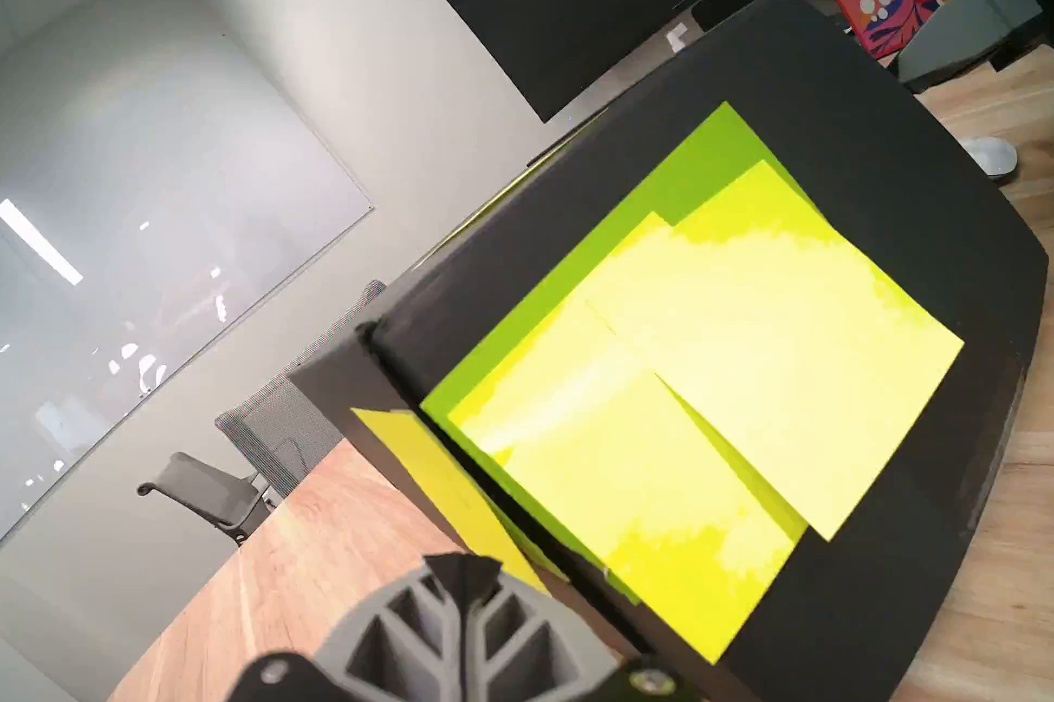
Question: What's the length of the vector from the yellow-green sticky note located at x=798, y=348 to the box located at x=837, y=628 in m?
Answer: 0.067 m

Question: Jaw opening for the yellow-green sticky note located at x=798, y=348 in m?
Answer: 0.075 m

